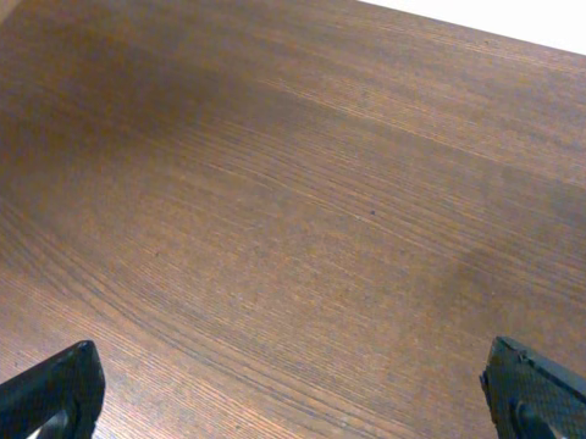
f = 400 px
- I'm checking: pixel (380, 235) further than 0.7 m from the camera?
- no
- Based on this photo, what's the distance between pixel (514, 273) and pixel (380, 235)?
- 0.113 m
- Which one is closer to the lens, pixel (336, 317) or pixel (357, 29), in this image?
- pixel (336, 317)
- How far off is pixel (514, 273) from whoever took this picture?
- 0.322 m
